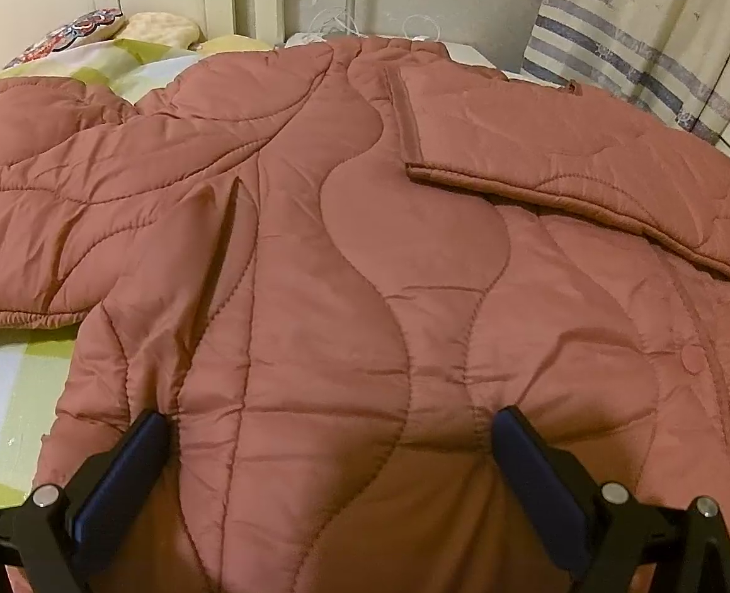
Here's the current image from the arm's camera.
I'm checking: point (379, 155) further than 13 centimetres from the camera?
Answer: yes
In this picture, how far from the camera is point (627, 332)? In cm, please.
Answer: about 12.9 centimetres
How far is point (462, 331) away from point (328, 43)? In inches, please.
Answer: about 10.1 inches
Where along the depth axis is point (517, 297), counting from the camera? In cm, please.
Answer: about 13.3 centimetres
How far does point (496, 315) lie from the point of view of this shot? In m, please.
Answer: about 0.127 metres
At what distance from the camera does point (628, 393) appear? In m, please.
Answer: about 0.112 metres
